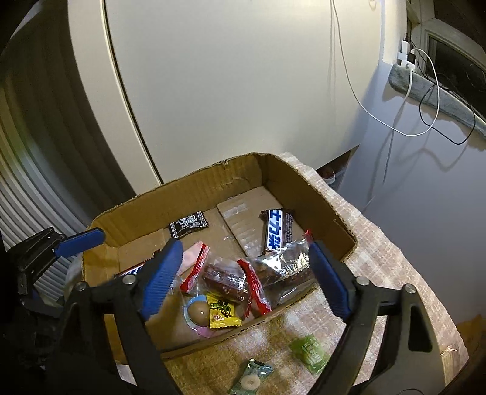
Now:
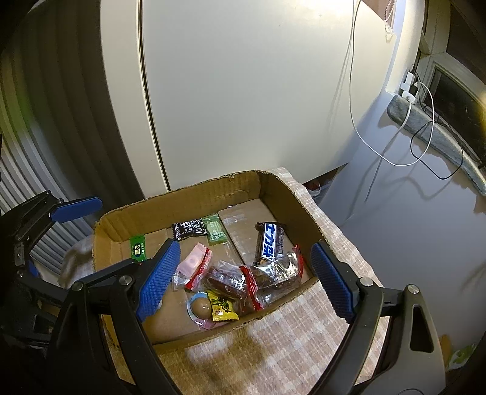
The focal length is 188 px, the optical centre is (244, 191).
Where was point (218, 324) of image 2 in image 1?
[220, 332]
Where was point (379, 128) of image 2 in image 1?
[385, 102]
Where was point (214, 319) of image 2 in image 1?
[213, 326]
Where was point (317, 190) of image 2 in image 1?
[332, 177]
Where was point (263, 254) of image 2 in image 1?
[268, 246]
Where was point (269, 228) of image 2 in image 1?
[273, 216]
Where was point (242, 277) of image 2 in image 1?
[243, 274]
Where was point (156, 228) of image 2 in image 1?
[153, 229]
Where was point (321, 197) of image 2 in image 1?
[337, 185]
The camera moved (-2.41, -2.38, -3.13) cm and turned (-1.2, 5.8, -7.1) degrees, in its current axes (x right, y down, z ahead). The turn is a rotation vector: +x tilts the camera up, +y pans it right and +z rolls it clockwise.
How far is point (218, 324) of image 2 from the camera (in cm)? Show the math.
Match in image 1: (220, 332)
Lens distortion: too large to triangulate
Depth ≈ 17.2 cm
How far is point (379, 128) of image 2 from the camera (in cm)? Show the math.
Match in image 1: (385, 102)
Lens distortion: too large to triangulate
Depth ≈ 46.9 cm
